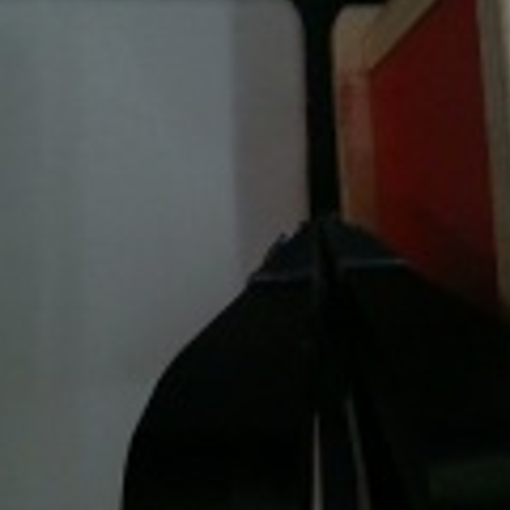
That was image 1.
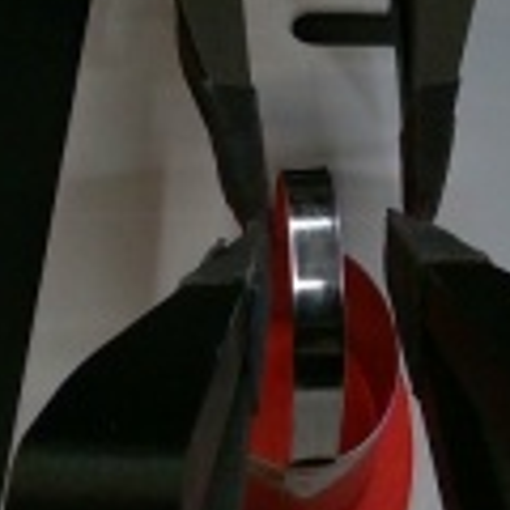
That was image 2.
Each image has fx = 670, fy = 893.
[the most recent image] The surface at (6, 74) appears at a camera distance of 312 mm.
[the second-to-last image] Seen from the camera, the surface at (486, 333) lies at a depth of 89 mm.
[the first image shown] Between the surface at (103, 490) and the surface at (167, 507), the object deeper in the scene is the surface at (103, 490).
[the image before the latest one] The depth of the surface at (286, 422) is 77 mm.
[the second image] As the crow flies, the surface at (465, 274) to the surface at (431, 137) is 88 mm.
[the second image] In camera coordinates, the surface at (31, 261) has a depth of 260 mm.
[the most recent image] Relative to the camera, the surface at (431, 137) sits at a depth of 190 mm.
